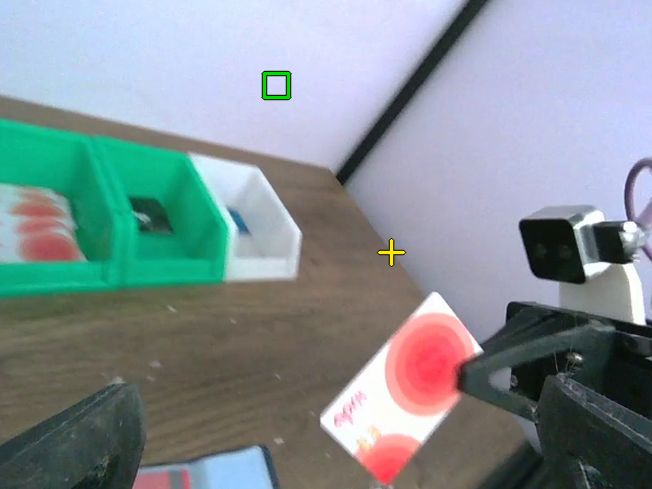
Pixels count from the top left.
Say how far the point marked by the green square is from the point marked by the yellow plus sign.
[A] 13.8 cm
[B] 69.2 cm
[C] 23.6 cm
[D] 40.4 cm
D
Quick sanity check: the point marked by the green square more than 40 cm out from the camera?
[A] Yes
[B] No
A
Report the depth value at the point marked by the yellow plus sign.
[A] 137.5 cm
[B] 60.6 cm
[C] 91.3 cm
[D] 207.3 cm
C
